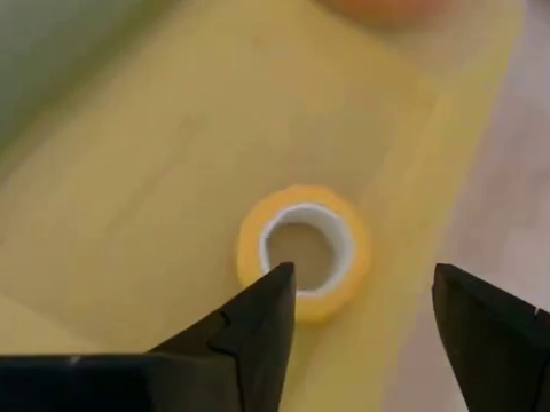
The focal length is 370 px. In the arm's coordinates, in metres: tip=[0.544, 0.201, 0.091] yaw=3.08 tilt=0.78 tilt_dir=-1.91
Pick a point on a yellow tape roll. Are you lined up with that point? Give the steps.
Yellow tape roll: pixel (301, 246)
Going straight down, the gripper lands at: (319, 302)
Offset right in the image ≈ -0.003 m
Offset up in the image ≈ 0.032 m
Image right, in the arm's axes = (cos(yaw), sin(yaw)) = (cos(3.08), sin(3.08)) = (-0.998, 0.062)
Image up, in the arm's axes = (-sin(yaw), cos(yaw)) = (-0.062, -0.998)
Move = offset right × image right + offset up × image up = -0.003 × (-0.998, 0.062) + 0.032 × (-0.062, -0.998) = (0.001, -0.032) m
Goal = tip + move = (0.544, 0.201) + (0.001, -0.032) = (0.545, 0.169) m
Distance to move = √(0.001² + (-0.032)²) = 0.032 m
Lined up (within 0.02 m)? 0.032 ≥ 0.02, so no
